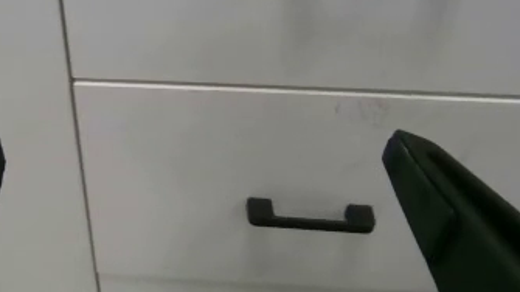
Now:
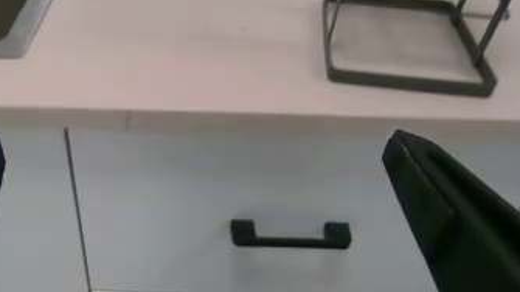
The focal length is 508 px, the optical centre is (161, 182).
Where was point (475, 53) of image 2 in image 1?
out of view
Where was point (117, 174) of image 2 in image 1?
out of view
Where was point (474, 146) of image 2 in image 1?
out of view
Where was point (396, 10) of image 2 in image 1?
out of view
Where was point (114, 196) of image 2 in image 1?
out of view
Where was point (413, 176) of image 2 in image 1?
on the gripper
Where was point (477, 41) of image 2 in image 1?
out of view
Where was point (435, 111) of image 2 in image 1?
out of view
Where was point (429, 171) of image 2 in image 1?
on the gripper
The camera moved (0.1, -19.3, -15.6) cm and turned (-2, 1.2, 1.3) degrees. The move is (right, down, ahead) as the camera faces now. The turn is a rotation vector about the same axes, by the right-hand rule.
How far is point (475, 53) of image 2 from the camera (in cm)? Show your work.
Same point in image 1: out of view, so can't triangulate
Depth ≈ 36.6 cm
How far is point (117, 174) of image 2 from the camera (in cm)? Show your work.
Same point in image 1: out of view, so can't triangulate
Depth ≈ 38.7 cm
